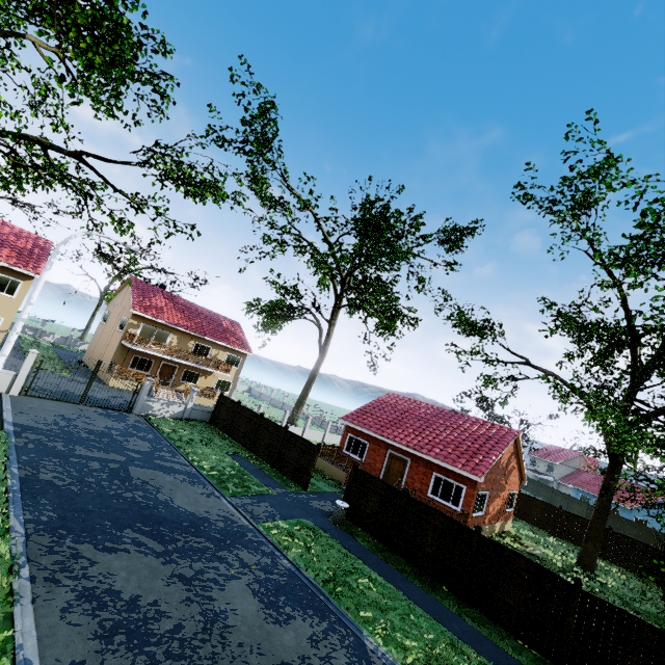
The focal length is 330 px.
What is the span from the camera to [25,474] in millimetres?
10852

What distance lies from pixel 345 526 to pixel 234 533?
5679 mm

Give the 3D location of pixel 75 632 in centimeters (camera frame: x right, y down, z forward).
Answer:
(-482, 562, 624)

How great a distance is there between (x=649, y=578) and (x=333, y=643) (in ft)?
26.1

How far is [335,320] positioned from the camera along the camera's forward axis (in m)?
41.8

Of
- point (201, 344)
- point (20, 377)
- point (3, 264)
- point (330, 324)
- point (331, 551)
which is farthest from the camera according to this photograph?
point (330, 324)

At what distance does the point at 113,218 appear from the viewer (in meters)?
15.3

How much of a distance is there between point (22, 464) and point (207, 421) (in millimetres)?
15035

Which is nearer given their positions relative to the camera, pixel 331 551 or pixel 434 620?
pixel 434 620

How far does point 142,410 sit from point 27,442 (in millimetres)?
9728

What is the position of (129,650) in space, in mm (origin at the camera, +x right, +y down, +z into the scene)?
(-3806, 5968, 6230)

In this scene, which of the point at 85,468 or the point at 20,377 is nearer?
the point at 85,468

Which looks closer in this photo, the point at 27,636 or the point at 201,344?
the point at 27,636

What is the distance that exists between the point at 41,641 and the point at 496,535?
24.1m

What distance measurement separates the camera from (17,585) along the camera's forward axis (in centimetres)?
674

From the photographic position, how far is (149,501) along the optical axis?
1177 centimetres

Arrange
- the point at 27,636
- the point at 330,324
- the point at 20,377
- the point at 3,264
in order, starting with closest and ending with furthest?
the point at 27,636 → the point at 20,377 → the point at 3,264 → the point at 330,324

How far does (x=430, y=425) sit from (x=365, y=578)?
1362cm

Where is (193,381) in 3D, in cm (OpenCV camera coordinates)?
(-1476, 525, 3538)

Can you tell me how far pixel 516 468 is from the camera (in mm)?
24234

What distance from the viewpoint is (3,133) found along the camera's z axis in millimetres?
11266

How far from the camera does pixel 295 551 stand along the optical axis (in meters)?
11.8

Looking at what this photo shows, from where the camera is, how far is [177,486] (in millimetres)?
13680
